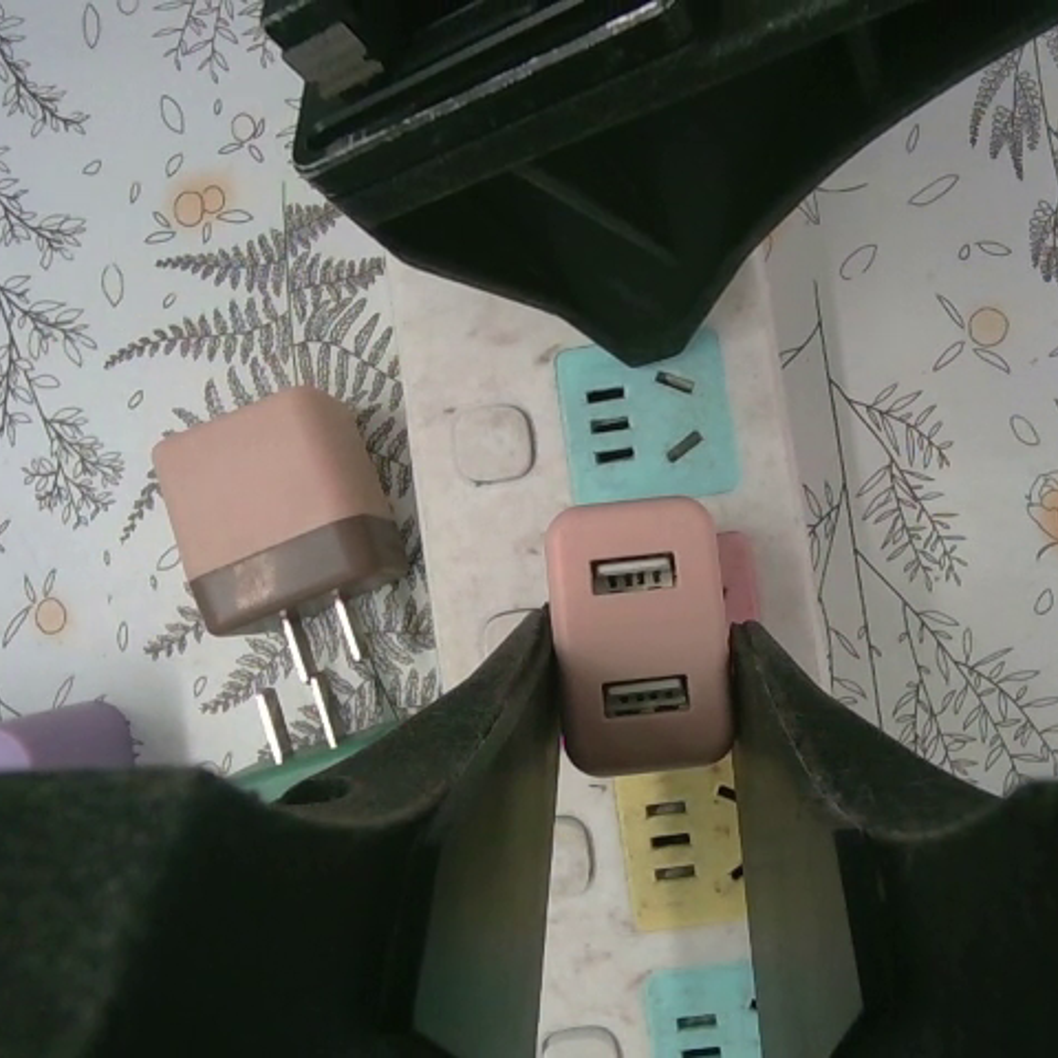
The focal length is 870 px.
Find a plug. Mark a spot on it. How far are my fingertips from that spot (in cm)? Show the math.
Where the fingertips would meet: at (648, 637), depth ≈ 14.9 cm
Plug: at (633, 567), depth ≈ 12.8 cm
Forward = object depth - fingertip depth = 12.8 - 14.9 = -2.1 cm
Right of the fingertips ≈ -0.2 cm
Down from the fingertips ≈ -1.3 cm
Distance = sqrt(forward^2 + right^2 + down^2) = sqrt((-2.1)^2 + (-0.2)^2 + (-1.3)^2) = 2.5 cm
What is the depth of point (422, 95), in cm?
9.1
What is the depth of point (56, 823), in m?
0.033
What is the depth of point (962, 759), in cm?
19.8
